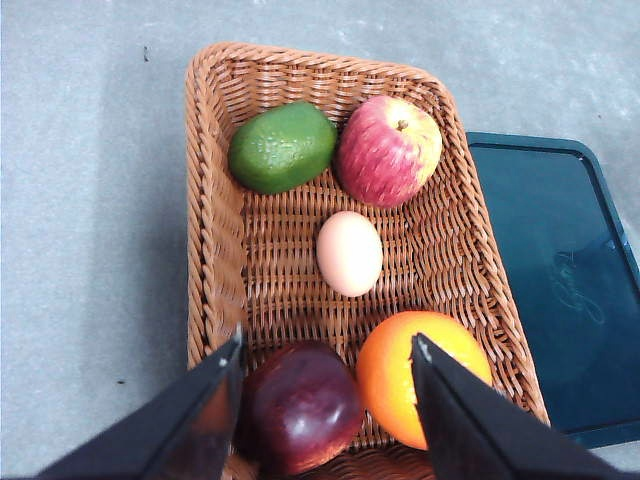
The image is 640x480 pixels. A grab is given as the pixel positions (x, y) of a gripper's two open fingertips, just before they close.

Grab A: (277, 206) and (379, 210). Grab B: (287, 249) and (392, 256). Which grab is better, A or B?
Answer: B

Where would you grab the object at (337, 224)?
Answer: [[284, 247], [396, 265]]

